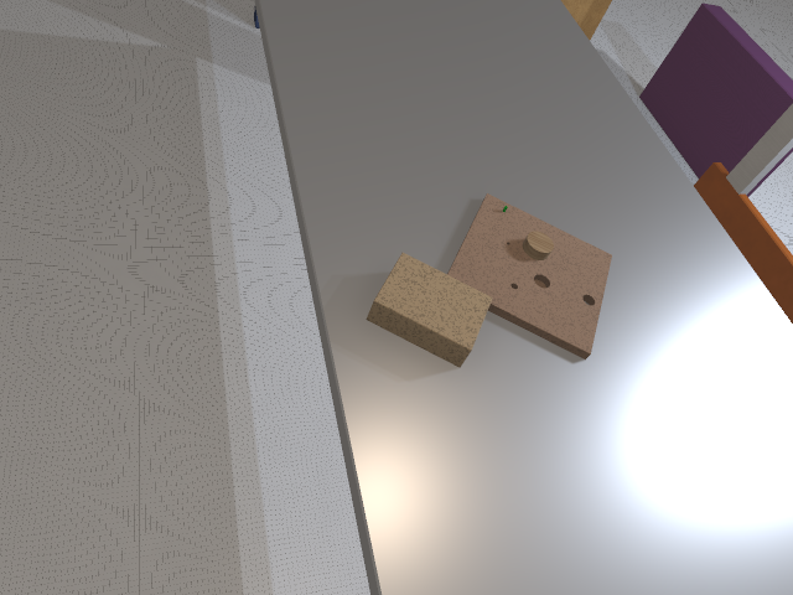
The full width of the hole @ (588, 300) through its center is 2 centimeters.
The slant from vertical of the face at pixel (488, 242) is 90°.
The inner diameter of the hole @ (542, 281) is 2 centimeters.
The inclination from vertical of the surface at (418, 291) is 90°.
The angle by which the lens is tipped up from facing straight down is 41°.
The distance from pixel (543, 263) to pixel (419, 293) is 22 centimeters.
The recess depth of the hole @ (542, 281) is 1 centimeter.
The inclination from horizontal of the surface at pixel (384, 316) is 90°.
